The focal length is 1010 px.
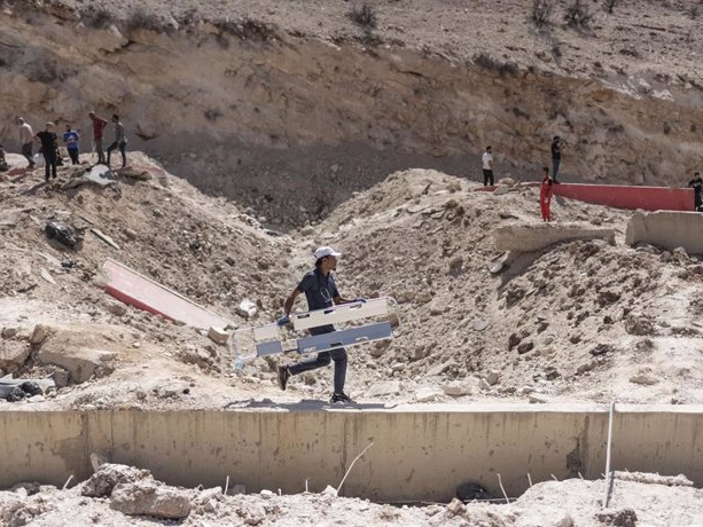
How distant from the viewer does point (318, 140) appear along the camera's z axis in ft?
71.3

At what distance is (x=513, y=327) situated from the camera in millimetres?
12347

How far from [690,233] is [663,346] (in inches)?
163

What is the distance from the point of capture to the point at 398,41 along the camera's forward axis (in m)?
22.8

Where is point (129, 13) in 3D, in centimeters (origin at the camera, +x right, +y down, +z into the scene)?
(-472, -532, 2139)

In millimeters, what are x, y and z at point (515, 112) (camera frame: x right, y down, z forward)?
(3756, -3455, 23237)

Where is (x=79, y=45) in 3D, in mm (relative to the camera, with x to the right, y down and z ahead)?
(-5676, -4563, 21034)

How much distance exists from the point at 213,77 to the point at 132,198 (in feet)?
20.5

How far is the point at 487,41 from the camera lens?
23.9 m

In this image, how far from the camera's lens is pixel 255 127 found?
21.5 meters

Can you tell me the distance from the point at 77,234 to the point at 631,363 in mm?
8099

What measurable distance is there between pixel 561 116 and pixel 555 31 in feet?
11.2

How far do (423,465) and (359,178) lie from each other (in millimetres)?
13810

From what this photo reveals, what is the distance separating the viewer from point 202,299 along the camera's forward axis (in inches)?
582

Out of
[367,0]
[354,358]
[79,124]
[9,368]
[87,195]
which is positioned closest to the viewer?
[9,368]

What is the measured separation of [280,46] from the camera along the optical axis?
2193 centimetres

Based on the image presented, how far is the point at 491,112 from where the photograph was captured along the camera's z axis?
23.0m

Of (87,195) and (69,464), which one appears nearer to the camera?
(69,464)

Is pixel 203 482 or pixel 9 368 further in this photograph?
pixel 9 368

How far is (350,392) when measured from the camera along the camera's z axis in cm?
1070

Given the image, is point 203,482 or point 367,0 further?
point 367,0

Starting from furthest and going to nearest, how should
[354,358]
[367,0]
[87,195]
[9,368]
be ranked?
[367,0] → [87,195] → [354,358] → [9,368]

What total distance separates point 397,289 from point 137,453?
836 cm
